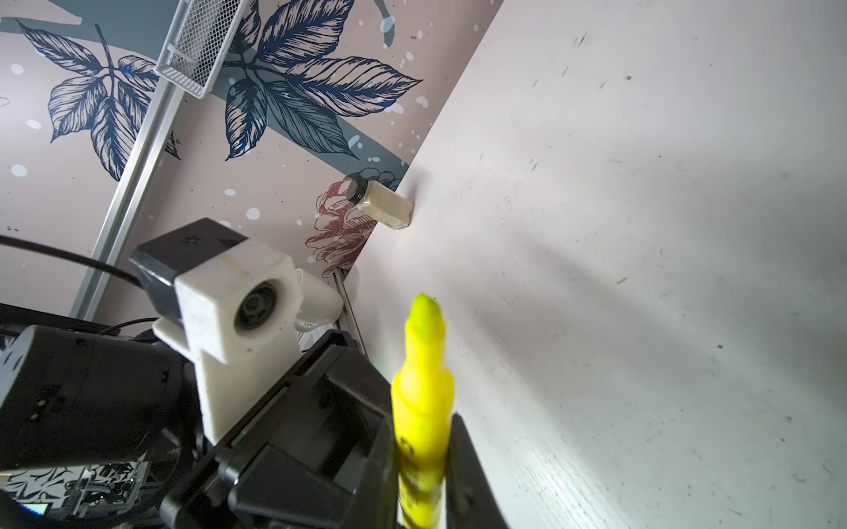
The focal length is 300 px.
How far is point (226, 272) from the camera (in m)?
0.099
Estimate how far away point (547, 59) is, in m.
0.381
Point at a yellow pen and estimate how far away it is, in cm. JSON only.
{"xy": [421, 388], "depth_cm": 6.5}
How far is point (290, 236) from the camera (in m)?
0.616
